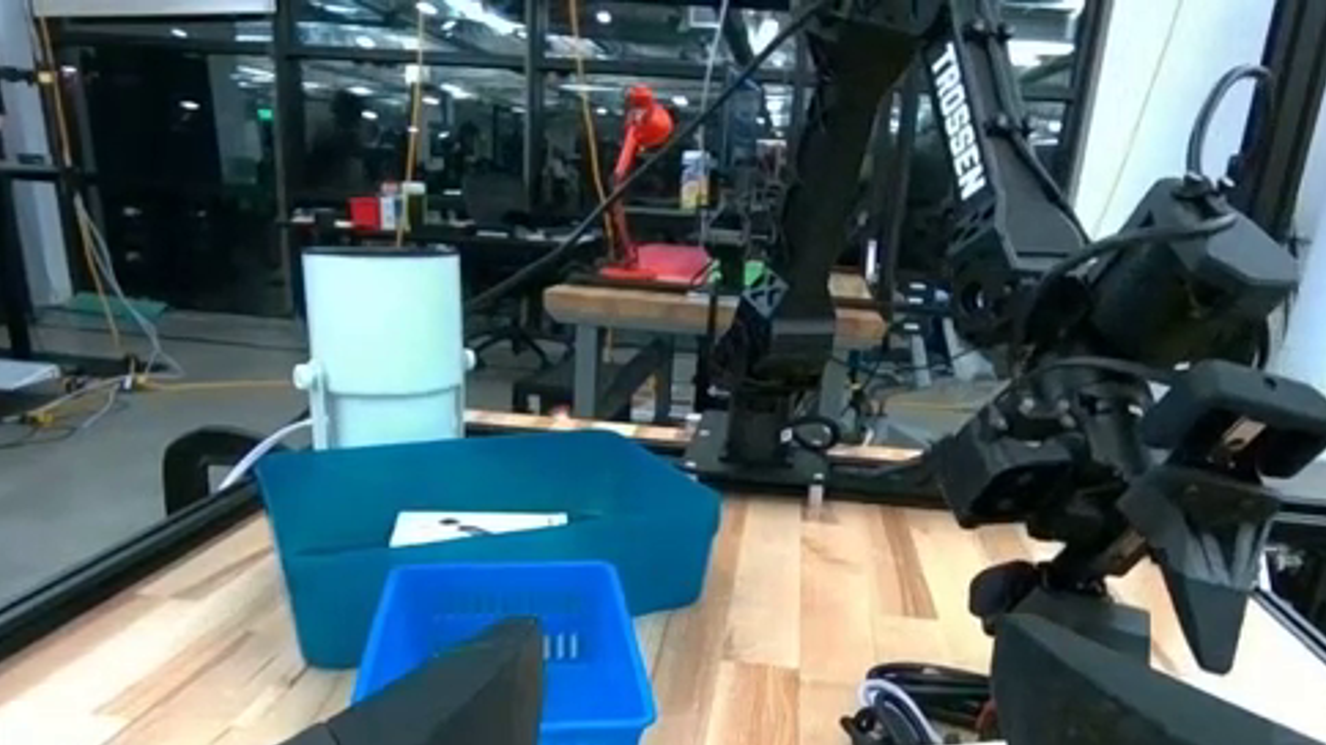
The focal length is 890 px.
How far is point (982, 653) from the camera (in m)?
0.526
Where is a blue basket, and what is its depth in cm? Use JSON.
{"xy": [445, 601], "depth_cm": 45.4}
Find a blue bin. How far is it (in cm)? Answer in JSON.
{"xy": [546, 475], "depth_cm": 66.8}
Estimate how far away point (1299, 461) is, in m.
0.349
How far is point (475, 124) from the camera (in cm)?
412.7
